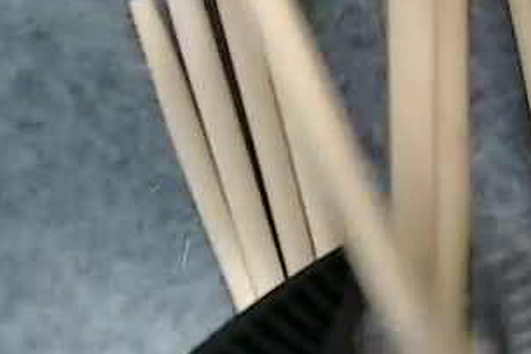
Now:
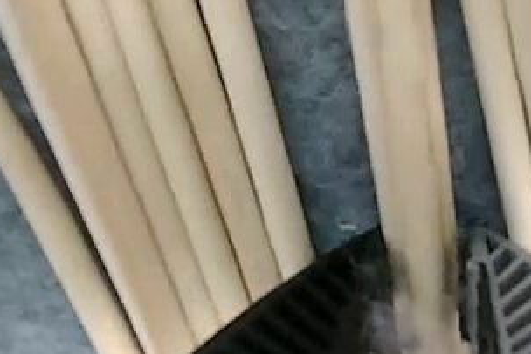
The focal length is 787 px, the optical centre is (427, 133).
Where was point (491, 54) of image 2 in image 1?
out of view
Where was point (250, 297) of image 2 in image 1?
[318, 245]
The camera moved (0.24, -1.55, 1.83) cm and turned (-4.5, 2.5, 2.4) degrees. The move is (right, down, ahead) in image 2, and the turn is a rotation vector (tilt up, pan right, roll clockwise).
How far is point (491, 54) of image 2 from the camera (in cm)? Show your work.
Match in image 1: out of view, so can't triangulate
Depth by eye ≈ 10.1 cm
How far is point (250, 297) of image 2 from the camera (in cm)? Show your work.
Match in image 1: (318, 245)
Lens distortion: small
Without the rotation = (318, 245) rotated by (4.5, -2.5, -2.4) degrees = (287, 188)
Parallax in y = 188 - 297 = -109 px
Pixels from centre = 188 - 133 = 55 px
Depth = (focal length × move down - pixels from centre × move ahead) / parallax = (787 × (-1.55) - 55 × 1.83) / (-109) = (-1219.85 - 100.65) / (-109) = -1320.5 / (-109) = 12.1 cm
